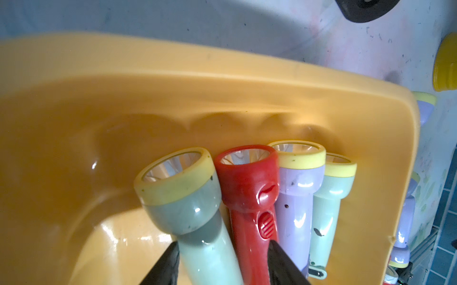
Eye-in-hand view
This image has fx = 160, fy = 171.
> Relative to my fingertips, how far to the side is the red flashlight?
Right: 1.4 centimeters.
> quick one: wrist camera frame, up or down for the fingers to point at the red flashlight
Up.
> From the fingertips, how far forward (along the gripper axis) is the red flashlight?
1.9 centimeters.
